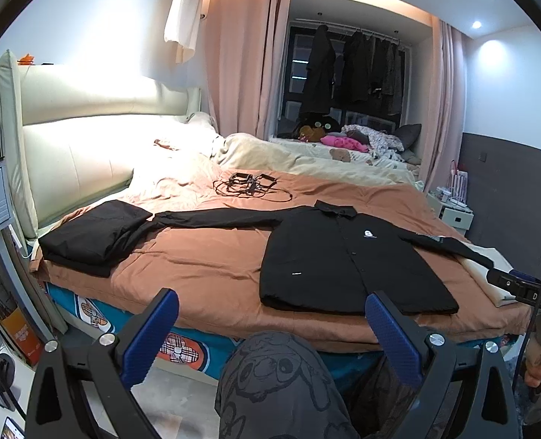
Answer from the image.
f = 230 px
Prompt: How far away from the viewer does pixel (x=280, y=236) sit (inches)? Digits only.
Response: 23.9

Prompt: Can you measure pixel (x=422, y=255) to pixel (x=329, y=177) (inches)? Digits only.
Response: 31.9

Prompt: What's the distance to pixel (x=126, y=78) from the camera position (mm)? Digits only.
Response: 917

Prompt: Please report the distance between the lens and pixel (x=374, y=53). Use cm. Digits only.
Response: 168.1

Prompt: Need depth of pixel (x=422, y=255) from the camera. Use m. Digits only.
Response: 0.608

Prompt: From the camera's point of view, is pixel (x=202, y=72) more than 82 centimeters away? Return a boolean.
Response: True

